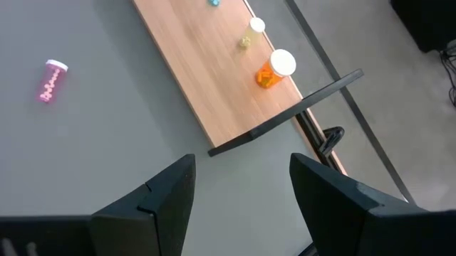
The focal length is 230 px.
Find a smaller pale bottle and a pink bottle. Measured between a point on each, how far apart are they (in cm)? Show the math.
Smaller pale bottle: pixel (255, 28), depth: about 36.9 cm
Pink bottle: pixel (55, 70), depth: about 35.6 cm
Offset in the image plane: about 31.7 cm
Depth offset = 36.9 - 35.6 = 1.3 cm
Distance = sqrt(offset in the image plane^2 + depth offset^2) = sqrt(31.7^2 + 1.3^2) = 31.7 cm
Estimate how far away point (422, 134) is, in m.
1.75
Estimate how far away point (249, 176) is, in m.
0.42
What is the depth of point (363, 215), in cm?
5.9
